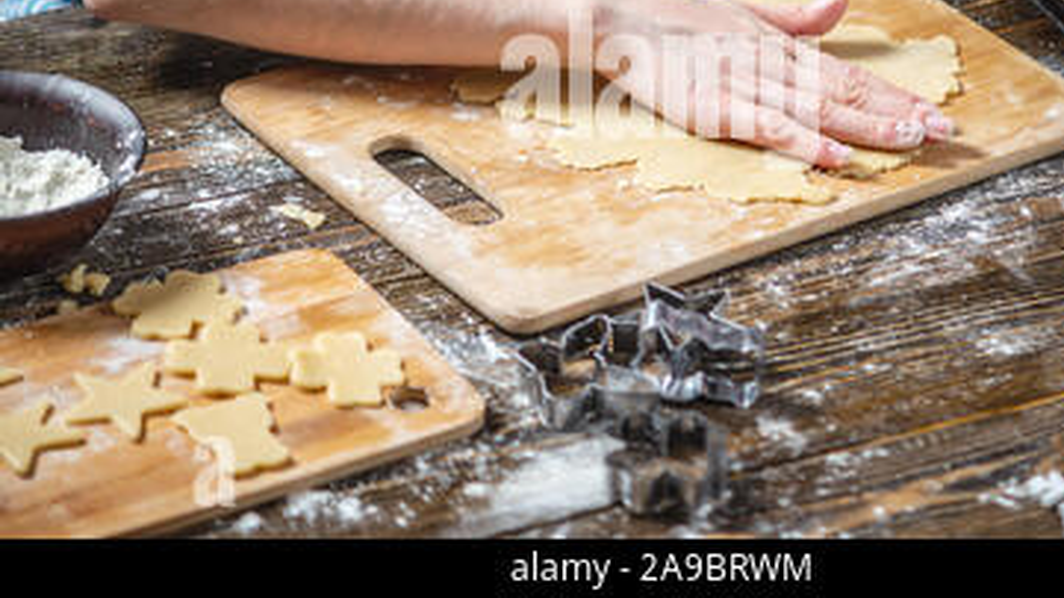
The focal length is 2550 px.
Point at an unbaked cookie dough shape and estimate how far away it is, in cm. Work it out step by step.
Location: (175, 304)
Opposite edges: (113, 307), (240, 301)
Span in the image = √((240 − 113)² + (307 − 301)²) = 127 px
True span ≈ 5.9 cm
Distance = focal length × true span ÷ span in the image = 2550 × 5.9 ÷ 127 = 118.5 cm
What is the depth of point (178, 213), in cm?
126.7
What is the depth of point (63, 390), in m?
1.141
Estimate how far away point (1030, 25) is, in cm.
144.0
